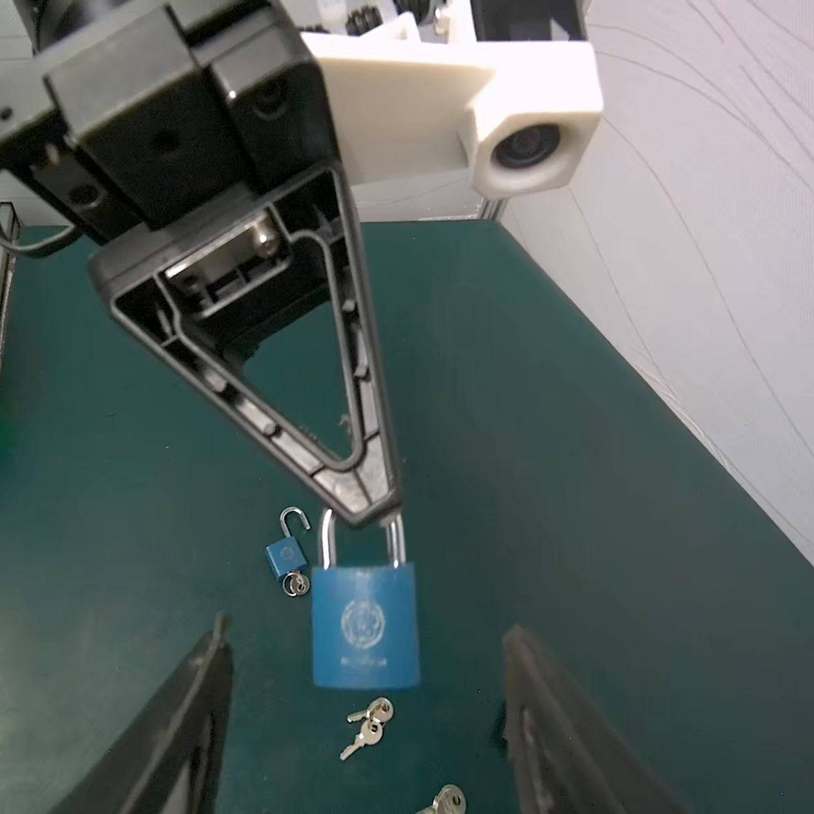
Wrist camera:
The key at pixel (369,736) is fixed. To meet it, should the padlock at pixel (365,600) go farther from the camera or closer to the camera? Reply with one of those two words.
farther
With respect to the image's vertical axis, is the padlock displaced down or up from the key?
up
